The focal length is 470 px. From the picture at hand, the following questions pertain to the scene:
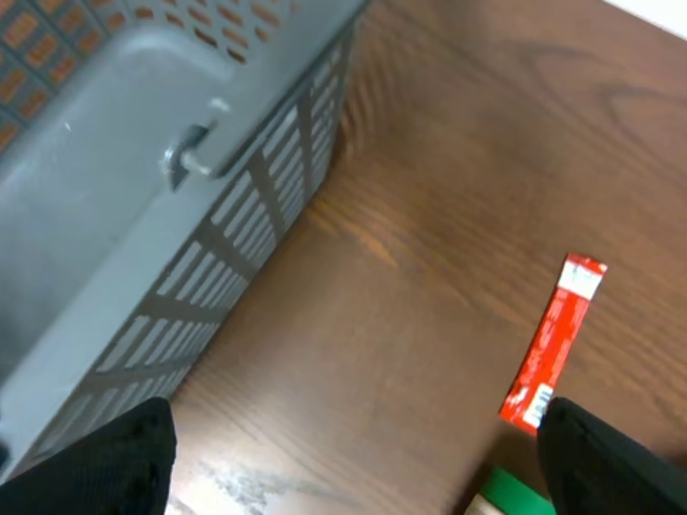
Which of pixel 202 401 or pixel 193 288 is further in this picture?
pixel 202 401

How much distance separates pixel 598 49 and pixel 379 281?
12.74 inches

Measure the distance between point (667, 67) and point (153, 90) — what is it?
492 millimetres

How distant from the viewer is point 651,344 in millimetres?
391

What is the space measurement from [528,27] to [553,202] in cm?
18.5

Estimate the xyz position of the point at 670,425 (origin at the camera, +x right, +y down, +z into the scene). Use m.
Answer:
(0.273, 0.140, 0.376)

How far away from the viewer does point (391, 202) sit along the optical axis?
42.0cm

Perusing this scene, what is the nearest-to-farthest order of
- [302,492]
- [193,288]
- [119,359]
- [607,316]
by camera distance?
1. [119,359]
2. [193,288]
3. [302,492]
4. [607,316]

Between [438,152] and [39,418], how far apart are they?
376 mm

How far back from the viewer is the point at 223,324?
39.7 centimetres

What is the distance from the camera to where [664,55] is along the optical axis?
452 millimetres

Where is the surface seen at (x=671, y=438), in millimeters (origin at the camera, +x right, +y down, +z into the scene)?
(272, 150, 374)

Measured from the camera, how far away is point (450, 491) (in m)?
0.37

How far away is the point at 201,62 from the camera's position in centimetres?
41.2

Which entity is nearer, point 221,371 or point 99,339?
point 99,339

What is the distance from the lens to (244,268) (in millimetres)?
310

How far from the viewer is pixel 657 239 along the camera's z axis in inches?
16.19
